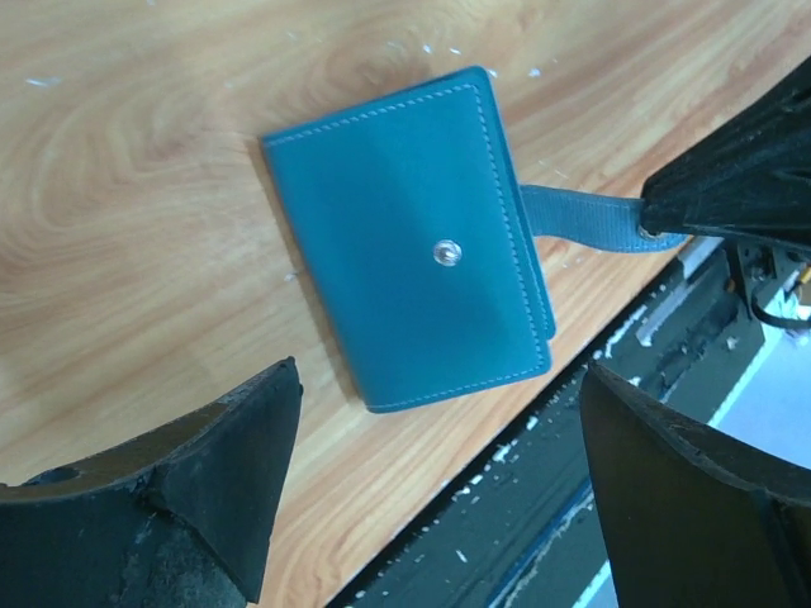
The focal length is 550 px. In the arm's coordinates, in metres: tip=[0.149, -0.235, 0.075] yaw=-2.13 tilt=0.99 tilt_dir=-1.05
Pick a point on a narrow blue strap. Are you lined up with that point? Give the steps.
Narrow blue strap: at (583, 215)
Going straight down, the gripper lands at: (345, 348)
Offset right in the picture ≈ 0.054 m
Offset up in the picture ≈ 0.047 m
Picture right, in the arm's axes = (cos(yaw), sin(yaw)) = (cos(-2.13), sin(-2.13)) = (-0.531, -0.848)
Picture up, in the arm's axes = (-sin(yaw), cos(yaw)) = (0.848, -0.531)
Move = offset right × picture right + offset up × picture up = 0.054 × (-0.531, -0.848) + 0.047 × (0.848, -0.531) = (0.011, -0.071) m
New position = tip + move = (0.149, -0.235) + (0.011, -0.071) = (0.160, -0.306) m
Distance to move = √(0.011² + (-0.071)²) = 0.072 m
Lined up (within 0.02 m)? 0.072 ≥ 0.02, so no
